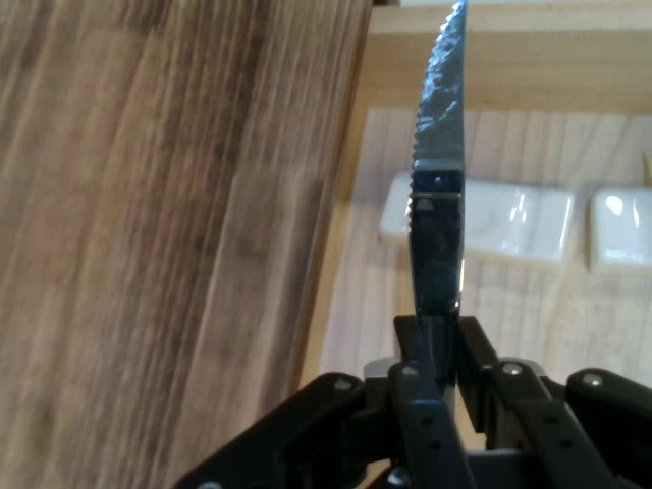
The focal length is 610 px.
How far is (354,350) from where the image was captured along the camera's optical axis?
1.235 ft

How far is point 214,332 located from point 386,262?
0.441 ft

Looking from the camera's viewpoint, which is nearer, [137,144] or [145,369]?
[145,369]

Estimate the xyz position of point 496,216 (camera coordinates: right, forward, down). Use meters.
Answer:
(0.096, 0.348, -0.015)

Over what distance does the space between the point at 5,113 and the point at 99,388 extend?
0.177 m

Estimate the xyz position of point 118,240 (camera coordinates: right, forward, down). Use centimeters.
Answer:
(-10.6, 31.7, -0.1)

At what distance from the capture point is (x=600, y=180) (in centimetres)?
35.3

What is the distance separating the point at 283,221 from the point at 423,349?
0.148 meters

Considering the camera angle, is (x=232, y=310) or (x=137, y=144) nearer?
(x=232, y=310)

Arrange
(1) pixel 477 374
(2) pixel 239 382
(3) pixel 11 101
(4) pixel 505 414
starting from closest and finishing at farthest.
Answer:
(4) pixel 505 414 → (1) pixel 477 374 → (2) pixel 239 382 → (3) pixel 11 101

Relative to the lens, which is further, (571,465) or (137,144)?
(137,144)

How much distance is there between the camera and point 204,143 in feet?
1.032

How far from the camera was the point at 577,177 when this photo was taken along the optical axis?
357mm

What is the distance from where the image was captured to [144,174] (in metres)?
0.322

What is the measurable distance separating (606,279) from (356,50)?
7.21 inches

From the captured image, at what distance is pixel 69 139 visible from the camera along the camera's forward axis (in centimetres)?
34.4

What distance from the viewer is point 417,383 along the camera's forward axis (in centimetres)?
12.9

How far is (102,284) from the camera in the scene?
313 mm

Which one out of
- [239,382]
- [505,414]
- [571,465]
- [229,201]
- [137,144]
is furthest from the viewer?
[137,144]

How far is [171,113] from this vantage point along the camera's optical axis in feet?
1.069

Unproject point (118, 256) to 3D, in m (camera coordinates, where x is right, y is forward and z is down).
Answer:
(-0.105, 0.314, 0.006)

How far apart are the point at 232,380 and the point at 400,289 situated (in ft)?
0.444

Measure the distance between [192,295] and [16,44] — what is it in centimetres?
20.7
